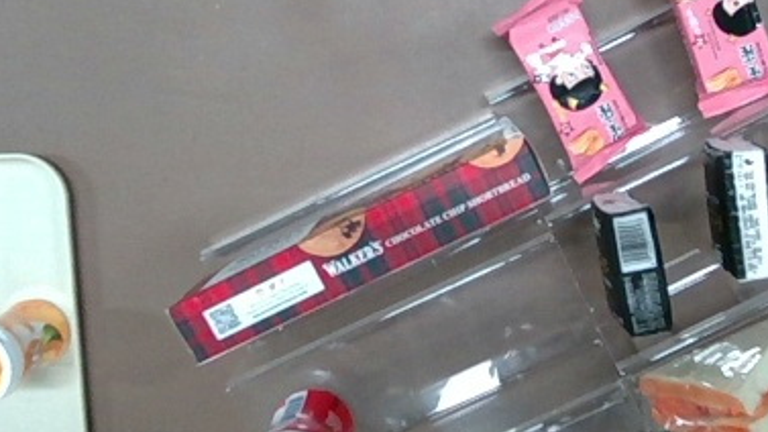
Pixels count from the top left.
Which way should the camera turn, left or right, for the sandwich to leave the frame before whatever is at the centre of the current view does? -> left
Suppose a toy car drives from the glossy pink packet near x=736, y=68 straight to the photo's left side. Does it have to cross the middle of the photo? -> yes
